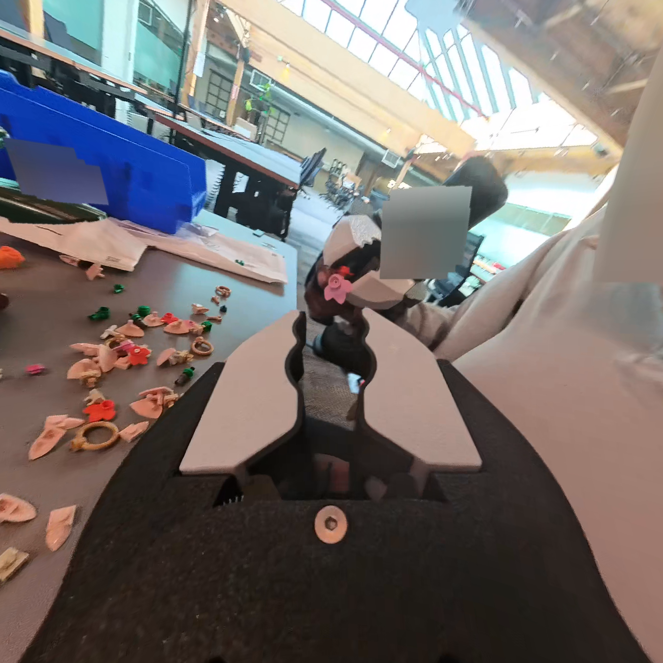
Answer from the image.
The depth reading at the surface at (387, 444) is 68 millimetres.
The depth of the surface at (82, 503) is 133 millimetres.
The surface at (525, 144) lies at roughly 4893 millimetres from the camera.
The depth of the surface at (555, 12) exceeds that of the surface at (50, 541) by 2773 millimetres.
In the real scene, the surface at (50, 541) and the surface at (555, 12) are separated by 5023 millimetres, point to point.
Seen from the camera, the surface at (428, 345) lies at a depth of 367 millimetres.
